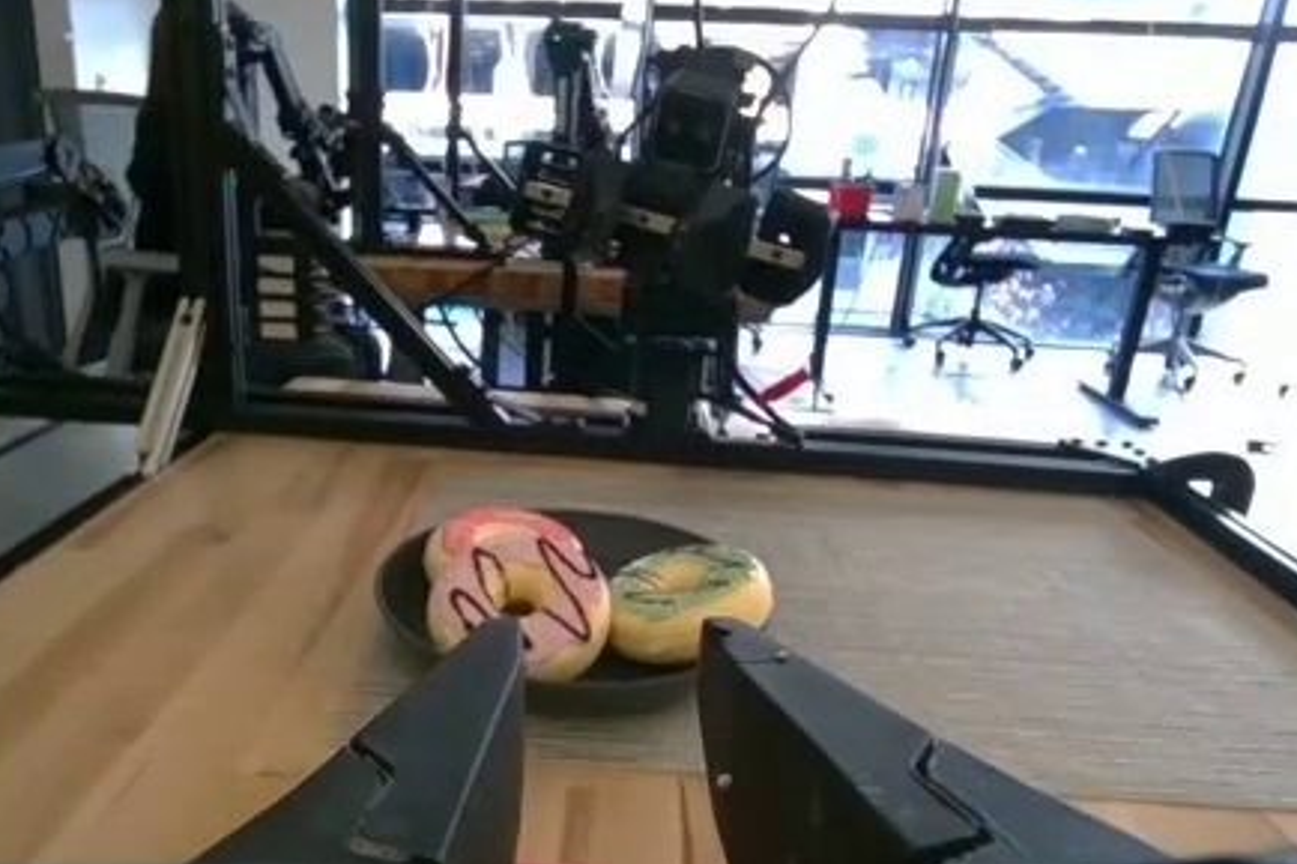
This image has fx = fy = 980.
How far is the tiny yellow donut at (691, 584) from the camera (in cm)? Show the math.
Real size ≈ 7.3 cm
Edges: (612, 619), (768, 588)
Size in pixels = √((768 - 612)² + (619 - 588)²) = 159 px
Depth = focal length × real size / size in pixels = 980 × 7.3 / 159 = 45.0 cm
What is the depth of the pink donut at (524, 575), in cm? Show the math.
Real size ≈ 8.2 cm
Edges: (437, 577), (607, 626)
Size in pixels = √((607 - 437)² + (626 - 577)²) = 177 px
Depth = focal length × real size / size in pixels = 980 × 8.2 / 177 = 45.4 cm
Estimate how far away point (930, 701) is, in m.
0.45
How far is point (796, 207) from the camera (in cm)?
57.2
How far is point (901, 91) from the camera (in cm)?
399.6
